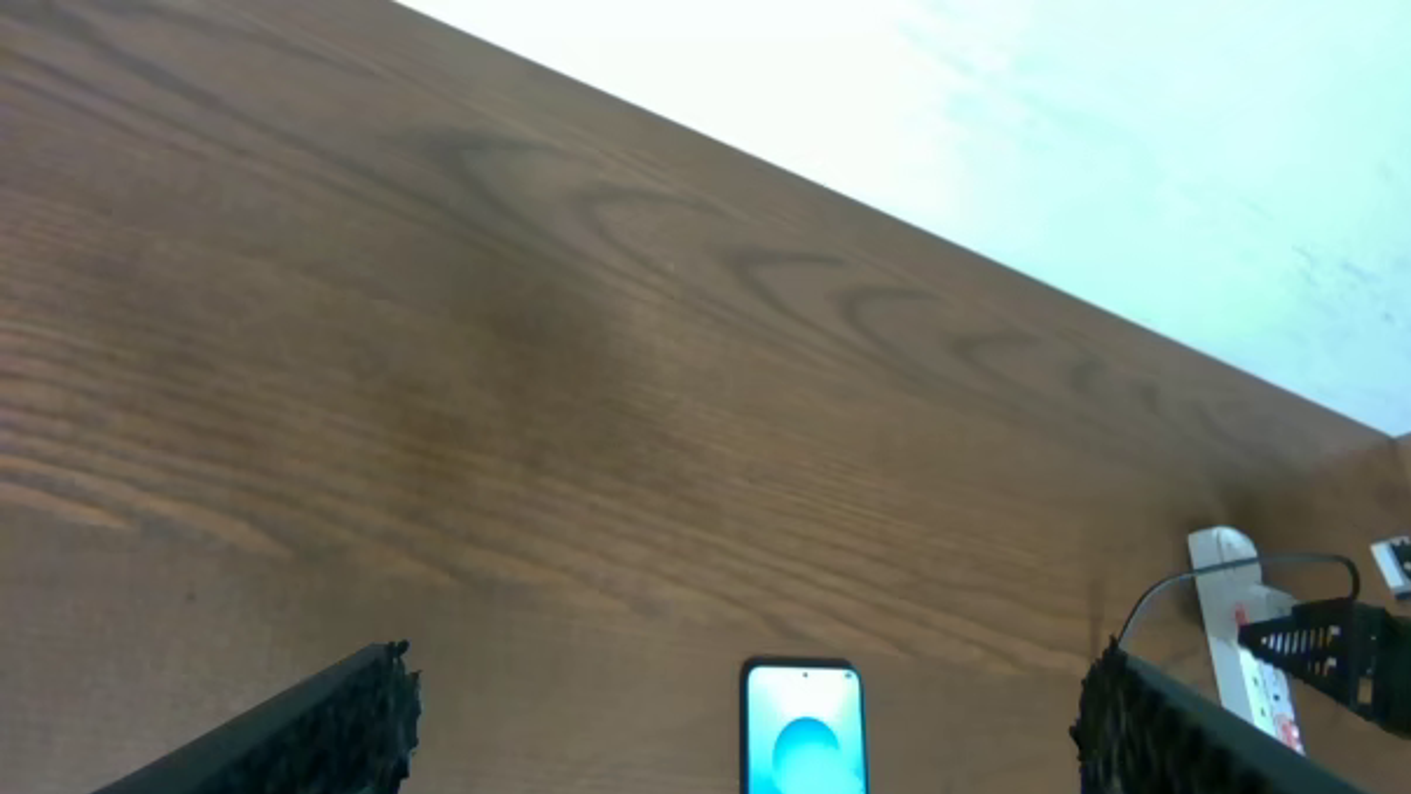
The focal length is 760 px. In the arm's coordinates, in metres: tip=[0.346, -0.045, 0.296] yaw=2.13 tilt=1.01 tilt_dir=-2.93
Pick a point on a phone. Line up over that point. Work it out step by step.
Phone: pixel (803, 753)
Going straight down, the gripper lands at: (426, 765)
Error right in the image ≈ 0.190 m
Error up in the image ≈ 0.011 m
Image right, in the arm's axes = (cos(yaw), sin(yaw)) = (cos(2.13), sin(2.13)) = (-0.531, 0.848)
Image up, in the arm's axes = (-sin(yaw), cos(yaw)) = (-0.848, -0.531)
Move = error right × image right + error up × image up = 0.190 × (-0.531, 0.848) + 0.011 × (-0.848, -0.531) = (-0.110, 0.155) m
Target = tip + move = (0.346, -0.045) + (-0.110, 0.155) = (0.236, 0.110) m
Length of the move = √((-0.110)² + 0.155²) = 0.190 m
Already lined up (within 0.02 m)? 0.190 ≥ 0.02, so no
